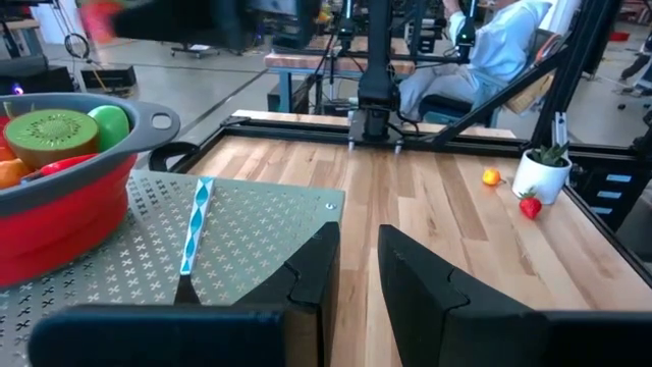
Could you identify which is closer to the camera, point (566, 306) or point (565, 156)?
point (566, 306)

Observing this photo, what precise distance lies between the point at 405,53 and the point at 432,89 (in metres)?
0.293

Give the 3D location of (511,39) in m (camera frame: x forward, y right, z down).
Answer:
(1.724, 0.972, -0.773)

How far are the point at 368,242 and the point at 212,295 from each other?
1.022ft

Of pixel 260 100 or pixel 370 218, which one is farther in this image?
pixel 260 100

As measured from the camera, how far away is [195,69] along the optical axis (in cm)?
474.3

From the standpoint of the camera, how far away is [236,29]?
220 millimetres

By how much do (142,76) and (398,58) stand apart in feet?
13.009

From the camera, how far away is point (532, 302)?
15.73 inches

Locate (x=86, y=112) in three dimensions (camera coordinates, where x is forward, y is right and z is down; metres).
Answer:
(0.289, -0.215, -0.065)

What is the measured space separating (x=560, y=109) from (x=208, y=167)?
2.421 ft

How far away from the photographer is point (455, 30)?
1812mm

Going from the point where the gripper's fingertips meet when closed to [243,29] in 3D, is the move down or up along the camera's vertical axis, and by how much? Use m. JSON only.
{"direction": "up", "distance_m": 0.125}

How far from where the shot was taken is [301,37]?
0.213 metres

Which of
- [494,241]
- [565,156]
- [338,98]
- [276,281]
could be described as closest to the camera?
[276,281]

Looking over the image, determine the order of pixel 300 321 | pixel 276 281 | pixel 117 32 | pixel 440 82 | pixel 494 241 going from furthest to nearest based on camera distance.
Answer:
pixel 440 82 → pixel 494 241 → pixel 117 32 → pixel 276 281 → pixel 300 321

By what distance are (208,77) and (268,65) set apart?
9.953 feet

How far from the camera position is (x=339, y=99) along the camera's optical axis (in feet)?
9.884

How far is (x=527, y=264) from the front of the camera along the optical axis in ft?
1.492

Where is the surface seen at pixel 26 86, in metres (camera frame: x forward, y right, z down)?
(2.871, -2.649, -0.876)

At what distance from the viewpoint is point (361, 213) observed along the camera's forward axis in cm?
55.3

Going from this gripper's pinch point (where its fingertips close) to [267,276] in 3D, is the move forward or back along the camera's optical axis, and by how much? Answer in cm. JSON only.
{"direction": "forward", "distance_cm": 11.5}

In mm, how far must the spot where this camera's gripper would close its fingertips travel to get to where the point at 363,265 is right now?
353

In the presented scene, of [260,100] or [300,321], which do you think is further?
[260,100]

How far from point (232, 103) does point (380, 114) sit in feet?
10.114

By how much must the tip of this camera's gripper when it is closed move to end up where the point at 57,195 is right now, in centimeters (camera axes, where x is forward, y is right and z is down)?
(6.8, -15.8, -1.4)

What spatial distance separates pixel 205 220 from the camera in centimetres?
27.2
